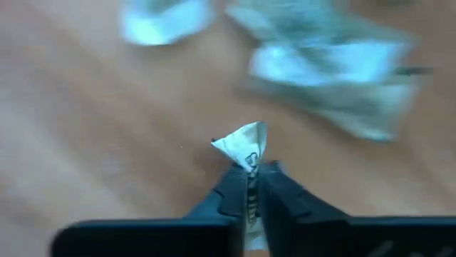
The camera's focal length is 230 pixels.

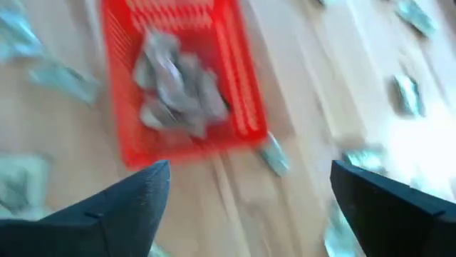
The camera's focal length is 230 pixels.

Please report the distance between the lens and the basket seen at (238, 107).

22.7 cm.

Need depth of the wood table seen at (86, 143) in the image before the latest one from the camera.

11.9 cm.

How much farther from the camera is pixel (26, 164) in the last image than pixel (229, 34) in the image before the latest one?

9.9 cm.

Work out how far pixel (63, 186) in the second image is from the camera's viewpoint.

20.3 cm.

